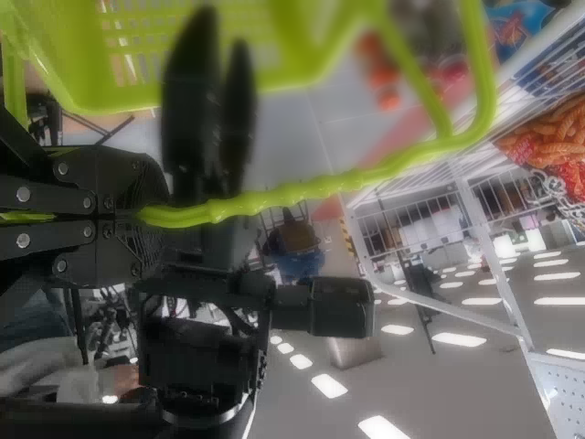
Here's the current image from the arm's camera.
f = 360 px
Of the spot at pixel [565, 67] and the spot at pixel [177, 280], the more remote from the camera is the spot at pixel [565, 67].
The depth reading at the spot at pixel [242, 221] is 22.7 centimeters.
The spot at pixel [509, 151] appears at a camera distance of 46.9 centimeters.
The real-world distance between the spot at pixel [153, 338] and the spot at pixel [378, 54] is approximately 55.4 centimeters.
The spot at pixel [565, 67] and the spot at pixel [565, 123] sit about 8.4 centimeters from each other.
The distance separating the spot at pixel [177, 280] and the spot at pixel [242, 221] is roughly 7.4 centimeters.
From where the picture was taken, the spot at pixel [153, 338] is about 27.2 centimeters away.
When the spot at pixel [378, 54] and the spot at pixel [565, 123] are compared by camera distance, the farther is the spot at pixel [378, 54].
